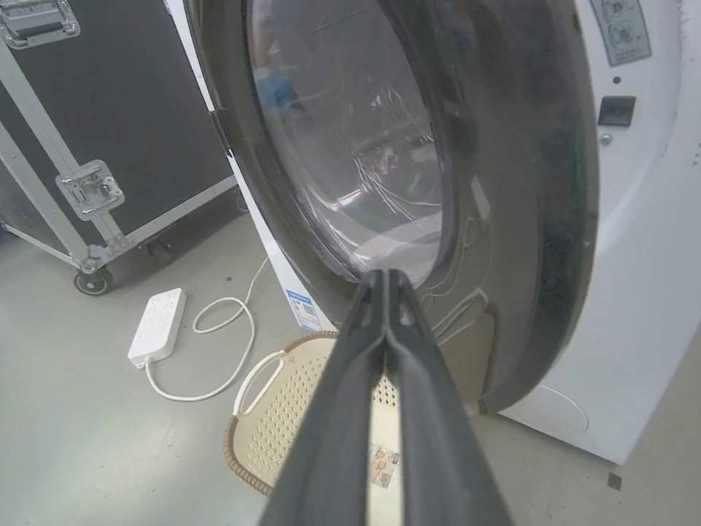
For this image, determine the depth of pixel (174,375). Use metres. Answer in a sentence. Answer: Seen from the camera, pixel (174,375) lies at a depth of 0.800 metres.
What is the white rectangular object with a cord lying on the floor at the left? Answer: A power strip
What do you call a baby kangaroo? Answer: A joey
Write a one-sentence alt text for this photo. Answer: A gripper reaches toward a front-loading washing machine with a laundry basket on the floor in front of it.
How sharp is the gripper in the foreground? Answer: Blurry, especially toward the bottom
